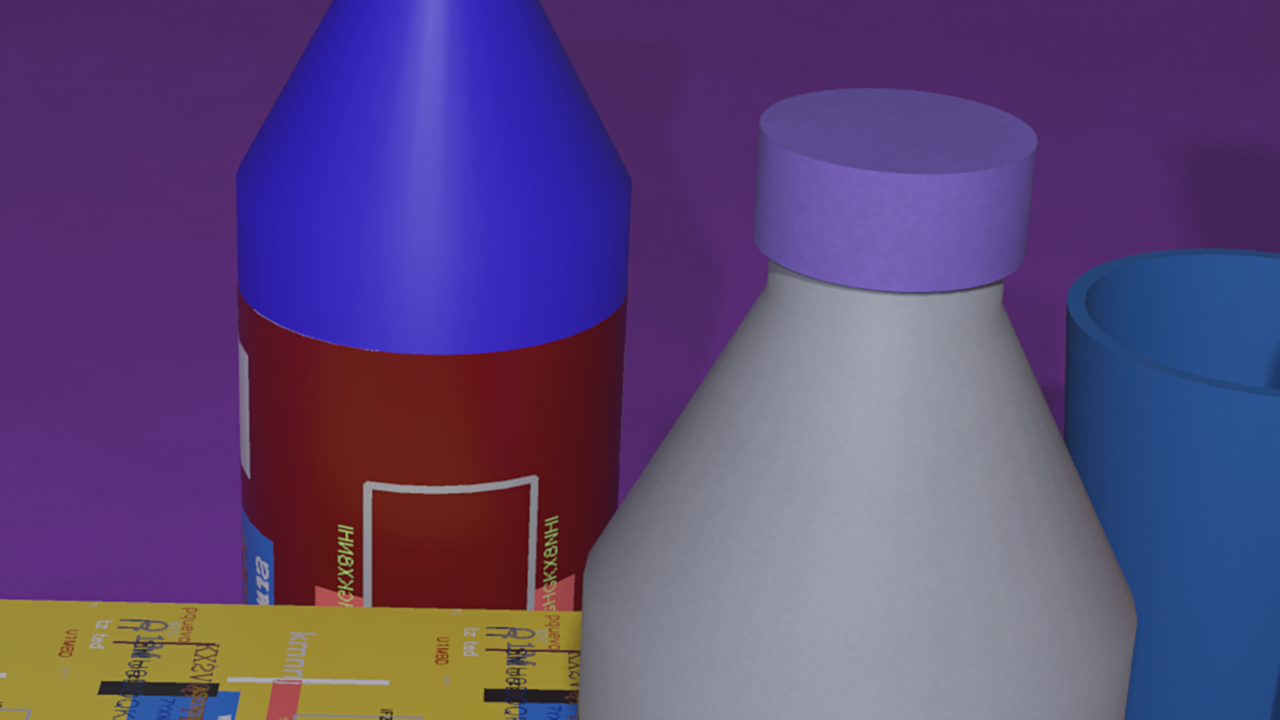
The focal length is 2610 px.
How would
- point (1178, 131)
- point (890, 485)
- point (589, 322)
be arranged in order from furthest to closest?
point (1178, 131) → point (589, 322) → point (890, 485)

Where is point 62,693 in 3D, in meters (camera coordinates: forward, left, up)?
(0.384, 0.085, -0.049)

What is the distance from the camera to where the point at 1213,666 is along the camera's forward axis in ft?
1.400

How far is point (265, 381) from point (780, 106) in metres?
0.159

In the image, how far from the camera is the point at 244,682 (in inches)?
15.31

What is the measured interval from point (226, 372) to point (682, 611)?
0.405 metres

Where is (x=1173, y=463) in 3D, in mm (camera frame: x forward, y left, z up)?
(414, -85, -16)

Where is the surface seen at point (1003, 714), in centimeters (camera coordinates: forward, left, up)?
(27.7, -3.9, -3.8)

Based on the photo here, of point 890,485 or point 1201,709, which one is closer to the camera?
point 890,485

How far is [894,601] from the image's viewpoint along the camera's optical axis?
276 mm

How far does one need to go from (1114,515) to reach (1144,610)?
0.055 ft

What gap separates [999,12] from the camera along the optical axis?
1033 millimetres

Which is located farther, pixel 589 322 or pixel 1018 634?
pixel 589 322

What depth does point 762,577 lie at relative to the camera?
0.279m

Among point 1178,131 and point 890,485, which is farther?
point 1178,131

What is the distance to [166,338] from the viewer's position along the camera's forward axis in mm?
691

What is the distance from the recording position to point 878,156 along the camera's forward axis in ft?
0.897

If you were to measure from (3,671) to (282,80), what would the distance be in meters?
0.539

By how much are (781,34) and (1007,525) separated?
0.723m

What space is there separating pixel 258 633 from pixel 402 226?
6.7cm

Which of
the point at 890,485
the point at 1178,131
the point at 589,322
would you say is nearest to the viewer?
the point at 890,485

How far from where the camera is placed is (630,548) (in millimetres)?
293

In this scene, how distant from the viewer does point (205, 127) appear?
0.856m
